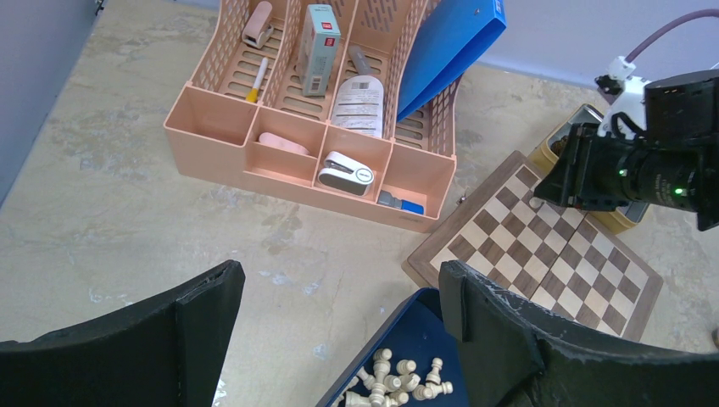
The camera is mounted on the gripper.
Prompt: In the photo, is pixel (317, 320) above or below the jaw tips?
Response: Pixel (317, 320) appears below the jaw tips in the photo.

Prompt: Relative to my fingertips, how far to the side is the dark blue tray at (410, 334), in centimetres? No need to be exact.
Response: Seen from the wrist camera, the dark blue tray at (410, 334) is offset from the fingertips by 6 cm to the right.

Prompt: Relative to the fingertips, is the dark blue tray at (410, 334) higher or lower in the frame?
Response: The dark blue tray at (410, 334) is lower in the frame.

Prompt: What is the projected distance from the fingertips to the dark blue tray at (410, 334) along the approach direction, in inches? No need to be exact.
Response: To be level with the dark blue tray at (410, 334), the gripper must still advance 4 in.

